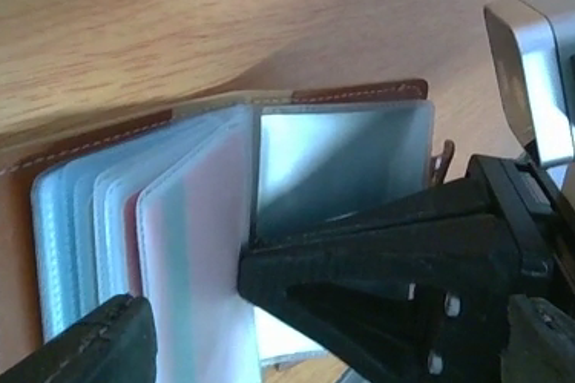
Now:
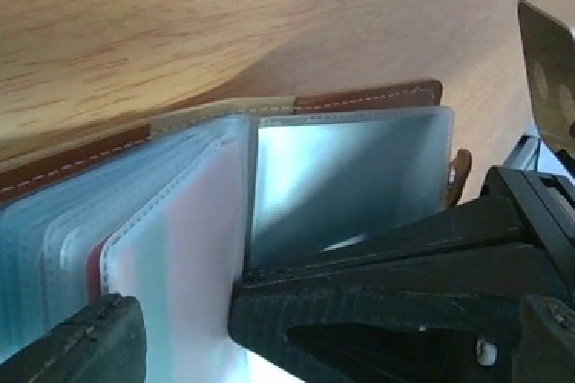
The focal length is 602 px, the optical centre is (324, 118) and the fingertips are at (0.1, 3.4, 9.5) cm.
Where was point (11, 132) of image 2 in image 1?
[72, 106]
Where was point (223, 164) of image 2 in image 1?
[230, 143]
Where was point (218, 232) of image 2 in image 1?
[227, 201]
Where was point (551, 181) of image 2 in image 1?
[525, 167]
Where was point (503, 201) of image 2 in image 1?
[477, 182]
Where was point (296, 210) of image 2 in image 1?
[296, 187]
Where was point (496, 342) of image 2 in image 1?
[459, 296]
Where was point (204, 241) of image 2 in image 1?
[217, 204]
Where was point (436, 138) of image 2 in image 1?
[418, 128]
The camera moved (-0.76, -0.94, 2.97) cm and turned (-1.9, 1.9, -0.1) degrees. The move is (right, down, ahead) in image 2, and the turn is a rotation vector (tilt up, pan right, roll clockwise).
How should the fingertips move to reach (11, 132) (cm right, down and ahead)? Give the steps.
Match in image 1: (72, 106)
Lens distortion: small
With the camera's turn undone = (72, 106) rotated by (1.9, -1.9, 0.1) degrees = (48, 85)
Disparity in y = 85 - 132 = -47 px
Pixels from centre = 85 - 118 = -33 px
Depth = (focal length × move down - pixels from centre × move ahead) / disparity = (602 × (-0.94) - (-33) × 2.97) / (-47) = (-565.88 - (-98.01)) / (-47) = -467.87 / (-47) = 10.0 cm
Right of the camera = (x - centre x) × depth / focal length = (11 - 324) × 10.0 / 602 = -5.2 cm
Down from the camera = (y - centre y) × depth / focal length = (132 - 118) × 10.0 / 602 = 0.2 cm
Offset = (right, down, depth) - fingertips = (-5.2, 0.2, 10.0) - (0.1, 3.4, 9.5) = (-5.3, -3.2, 0.5) cm
Between the fingers? no
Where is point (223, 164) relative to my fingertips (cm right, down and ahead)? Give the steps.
Match in image 1: (230, 143)
Lens distortion: small
With the camera's turn undone = (230, 143) rotated by (1.9, -1.9, 0.1) degrees = (209, 123)
Disparity in y = 123 - 164 = -41 px
Pixels from centre = 123 - 118 = 5 px
Depth = (focal length × move down - pixels from centre × move ahead) / disparity = (602 × (-0.94) - 5 × 2.97) / (-41) = (-565.88 - 14.85) / (-41) = -580.73 / (-41) = 14.2 cm
Right of the camera = (x - centre x) × depth / focal length = (223 - 324) × 14.2 / 602 = -2.4 cm
Down from the camera = (y - centre y) × depth / focal length = (164 - 118) × 14.2 / 602 = 1.1 cm
Offset = (right, down, depth) - fingertips = (-2.4, 1.1, 14.2) - (0.1, 3.4, 9.5) = (-2.5, -2.3, 4.7) cm
Between the fingers? no
